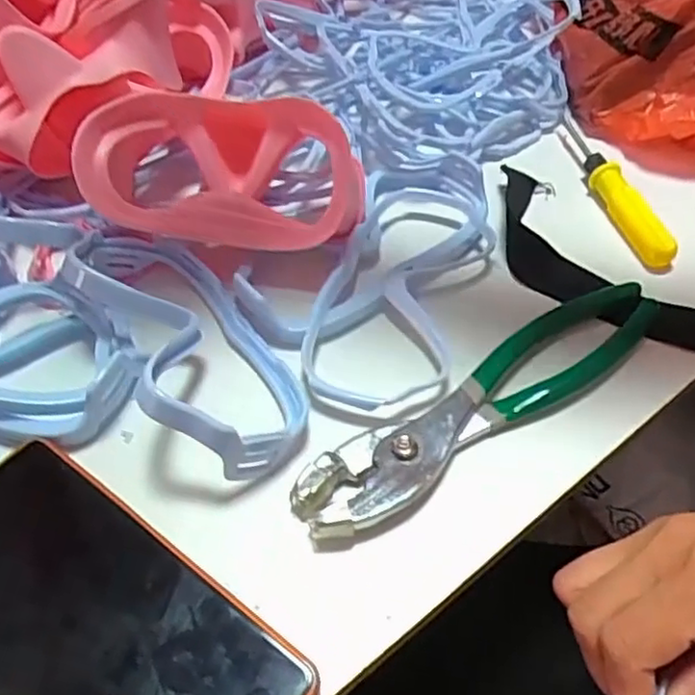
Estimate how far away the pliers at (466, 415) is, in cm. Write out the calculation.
Opposite edges: (303, 522), (651, 299)
True size across the view ≈ 18.6 cm
Size in pixels = √((651 − 303)² + (522 − 299)²) = 413 px
Focal length ≈ 680 px
Distance from the camera = focal length × true size ÷ size in pixels = 680 × 18.6 ÷ 413 = 30.6 cm
